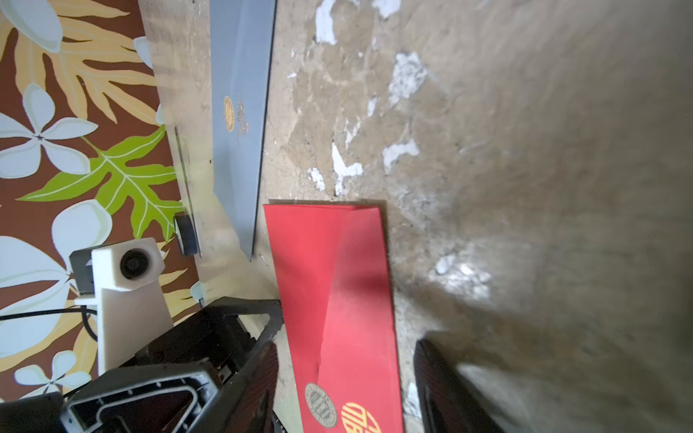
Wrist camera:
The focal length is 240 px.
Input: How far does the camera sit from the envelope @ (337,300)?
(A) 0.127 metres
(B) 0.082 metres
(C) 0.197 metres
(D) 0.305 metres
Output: (A) 0.127 metres
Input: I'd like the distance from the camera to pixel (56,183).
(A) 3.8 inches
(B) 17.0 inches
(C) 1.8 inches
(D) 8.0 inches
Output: (B) 17.0 inches
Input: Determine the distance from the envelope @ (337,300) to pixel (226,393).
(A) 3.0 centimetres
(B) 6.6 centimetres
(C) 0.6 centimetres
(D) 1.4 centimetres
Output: (B) 6.6 centimetres
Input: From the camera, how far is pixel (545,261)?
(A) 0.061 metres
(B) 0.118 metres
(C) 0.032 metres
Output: (A) 0.061 metres
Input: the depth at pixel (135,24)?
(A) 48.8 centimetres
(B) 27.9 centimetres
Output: (A) 48.8 centimetres
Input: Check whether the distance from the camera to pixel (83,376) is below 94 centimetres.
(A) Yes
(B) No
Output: (A) Yes
